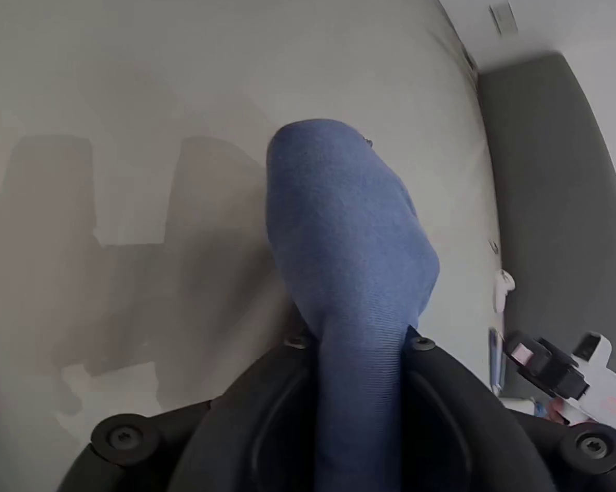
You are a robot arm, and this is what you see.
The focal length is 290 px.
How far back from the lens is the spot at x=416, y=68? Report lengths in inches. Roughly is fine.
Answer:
From the viewpoint of this photo, the spot at x=416, y=68 is 18 in away.
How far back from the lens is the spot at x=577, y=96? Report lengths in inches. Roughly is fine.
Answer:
From the viewpoint of this photo, the spot at x=577, y=96 is 30 in away.
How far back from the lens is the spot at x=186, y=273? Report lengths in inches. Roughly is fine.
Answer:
From the viewpoint of this photo, the spot at x=186, y=273 is 6 in away.
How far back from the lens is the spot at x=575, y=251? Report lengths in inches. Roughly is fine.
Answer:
From the viewpoint of this photo, the spot at x=575, y=251 is 28 in away.
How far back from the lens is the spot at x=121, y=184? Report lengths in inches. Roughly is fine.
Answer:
From the viewpoint of this photo, the spot at x=121, y=184 is 5 in away.
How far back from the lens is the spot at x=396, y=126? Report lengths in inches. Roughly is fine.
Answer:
From the viewpoint of this photo, the spot at x=396, y=126 is 15 in away.
